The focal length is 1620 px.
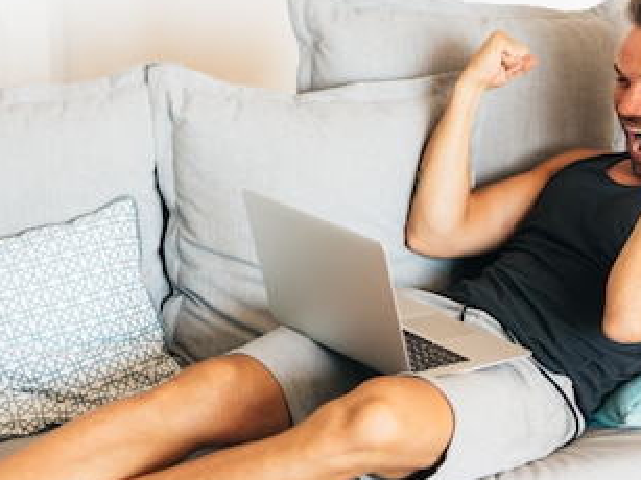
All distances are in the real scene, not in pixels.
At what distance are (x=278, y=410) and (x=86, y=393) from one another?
0.31 m

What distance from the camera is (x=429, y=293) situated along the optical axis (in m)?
2.66

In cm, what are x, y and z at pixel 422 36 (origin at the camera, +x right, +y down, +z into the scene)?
(18, -35, 281)

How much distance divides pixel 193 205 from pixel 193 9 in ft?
4.25

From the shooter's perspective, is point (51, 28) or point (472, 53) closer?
point (472, 53)

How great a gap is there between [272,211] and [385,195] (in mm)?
373

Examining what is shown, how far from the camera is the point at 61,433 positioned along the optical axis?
2.25 meters

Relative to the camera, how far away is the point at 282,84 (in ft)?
13.1

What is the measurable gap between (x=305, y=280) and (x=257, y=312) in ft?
0.92

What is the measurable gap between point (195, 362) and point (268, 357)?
26 cm

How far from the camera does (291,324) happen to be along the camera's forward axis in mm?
2510

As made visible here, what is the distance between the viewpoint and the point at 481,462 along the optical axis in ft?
7.50

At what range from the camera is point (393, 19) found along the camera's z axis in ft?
9.25

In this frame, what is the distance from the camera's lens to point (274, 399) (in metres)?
2.39

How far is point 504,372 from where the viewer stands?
7.83 feet

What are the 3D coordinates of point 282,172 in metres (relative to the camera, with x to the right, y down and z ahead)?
(-0.06, -0.11, 2.63)

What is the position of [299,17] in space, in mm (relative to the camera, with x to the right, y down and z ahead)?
(-36, -384, 2821)

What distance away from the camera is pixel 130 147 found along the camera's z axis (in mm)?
2611

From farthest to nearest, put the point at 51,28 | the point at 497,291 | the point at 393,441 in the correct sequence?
the point at 51,28 > the point at 497,291 > the point at 393,441

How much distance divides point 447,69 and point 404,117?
0.16 metres

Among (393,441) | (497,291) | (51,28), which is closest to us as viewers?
(393,441)

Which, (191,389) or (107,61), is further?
(107,61)

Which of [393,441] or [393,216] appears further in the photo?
[393,216]
